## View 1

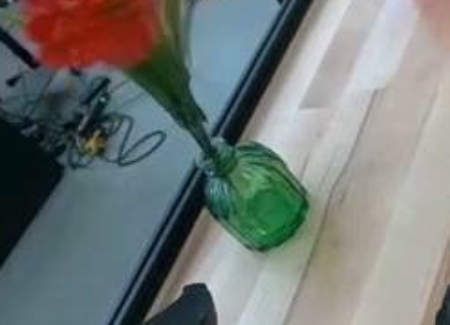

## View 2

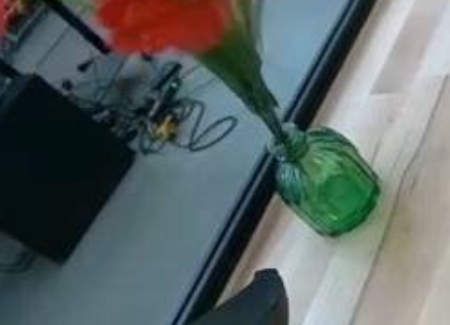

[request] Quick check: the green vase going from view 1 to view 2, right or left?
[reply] Right.
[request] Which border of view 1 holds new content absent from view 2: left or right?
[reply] Right.
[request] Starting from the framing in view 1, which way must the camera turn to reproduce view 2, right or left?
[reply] Left.
